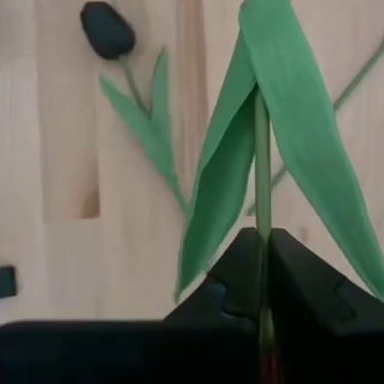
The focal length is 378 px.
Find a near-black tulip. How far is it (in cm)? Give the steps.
Position in the image: (104, 28)
Opposite edges: (88, 38), (123, 19)
Size in pixels = √((123 − 88)² + (38 − 19)²) = 40 px
True size ≈ 3.1 cm
Distance = focal length × true size ÷ size in pixels = 378 × 3.1 ÷ 40 = 29.3 cm
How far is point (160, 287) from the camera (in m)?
0.305
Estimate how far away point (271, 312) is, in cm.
9.2
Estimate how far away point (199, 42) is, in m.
0.307
